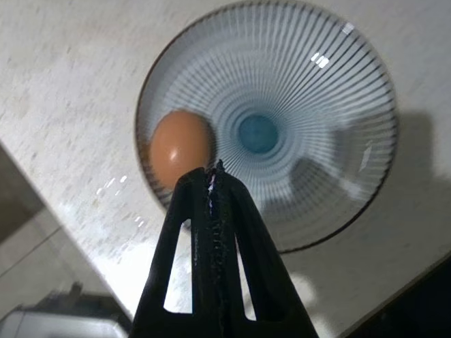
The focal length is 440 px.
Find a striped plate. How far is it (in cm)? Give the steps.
Pixel: (328, 83)
Endpoints: (150, 70), (391, 165)
Size in pixels = sqrt((391 - 150)**2 + (165 - 70)**2) = 259 px
True size ~ 18.3 cm
Depth = focal length * true size / size in pixels = 440 * 18.3 / 259 = 31.1 cm
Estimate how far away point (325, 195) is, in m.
0.313
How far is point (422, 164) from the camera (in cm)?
32.2
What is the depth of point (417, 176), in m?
0.322
